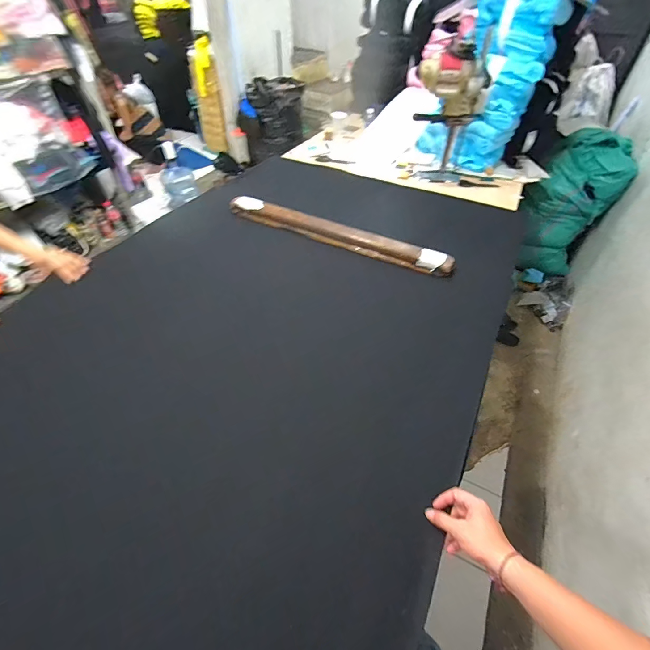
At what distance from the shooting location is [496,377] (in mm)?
1924

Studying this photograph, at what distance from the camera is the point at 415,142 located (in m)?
1.86

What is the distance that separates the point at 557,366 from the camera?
2.05m

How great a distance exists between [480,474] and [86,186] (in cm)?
284.1

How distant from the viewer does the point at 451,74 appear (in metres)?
1.48

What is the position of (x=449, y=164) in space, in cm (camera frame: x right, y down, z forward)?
(67.5, -86.8, 187.5)

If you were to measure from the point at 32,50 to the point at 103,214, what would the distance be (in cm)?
88.9

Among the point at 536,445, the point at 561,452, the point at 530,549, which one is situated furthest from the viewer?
the point at 536,445

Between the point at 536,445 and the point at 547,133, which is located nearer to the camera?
the point at 536,445

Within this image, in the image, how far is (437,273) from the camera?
1.05 m

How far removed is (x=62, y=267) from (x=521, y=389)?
6.910 ft

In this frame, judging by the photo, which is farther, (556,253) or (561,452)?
(556,253)

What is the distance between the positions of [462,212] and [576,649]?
1.60 m

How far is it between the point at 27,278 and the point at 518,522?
279.4 centimetres

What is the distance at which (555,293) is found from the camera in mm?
2305

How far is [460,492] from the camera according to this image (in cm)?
57.5

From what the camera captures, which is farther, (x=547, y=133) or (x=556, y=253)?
(x=556, y=253)

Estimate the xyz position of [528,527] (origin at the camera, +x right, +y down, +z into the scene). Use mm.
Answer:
(809, 802, 1375)

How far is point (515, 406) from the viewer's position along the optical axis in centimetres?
184.9

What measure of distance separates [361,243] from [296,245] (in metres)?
0.27

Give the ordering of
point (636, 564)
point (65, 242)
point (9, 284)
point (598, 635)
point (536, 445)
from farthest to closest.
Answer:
point (65, 242), point (9, 284), point (536, 445), point (636, 564), point (598, 635)

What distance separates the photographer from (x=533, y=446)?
5.496 feet

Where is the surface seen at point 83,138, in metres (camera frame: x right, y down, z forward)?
(-1.383, -1.067, 1.978)
